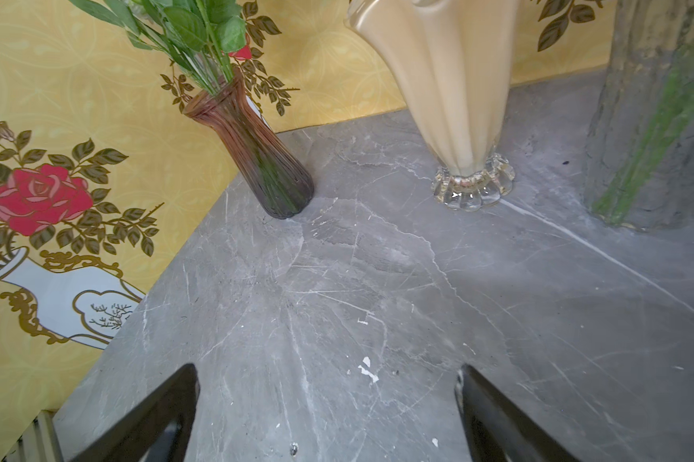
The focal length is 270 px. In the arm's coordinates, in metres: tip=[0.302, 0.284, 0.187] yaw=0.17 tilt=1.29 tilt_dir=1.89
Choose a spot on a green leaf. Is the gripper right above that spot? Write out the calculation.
Green leaf: pixel (185, 27)
Where the gripper would land: (430, 453)
Offset right in the image: about -0.117 m
Offset up in the image: about 0.320 m
Image right, in the arm's axes = (cos(yaw), sin(yaw)) = (cos(0.17), sin(0.17)) = (0.986, 0.169)
Image up, in the arm's axes = (-sin(yaw), cos(yaw)) = (-0.169, 0.986)
Move = offset right * image right + offset up * image up = -0.117 * (0.986, 0.169) + 0.320 * (-0.169, 0.986) = (-0.169, 0.296) m
New position = tip + move = (0.302, 0.284) + (-0.169, 0.296) = (0.133, 0.580) m
Distance to move = sqrt((-0.169)^2 + 0.296^2) = 0.341 m
Lined up (within 0.02 m)? 0.341 >= 0.02, so no
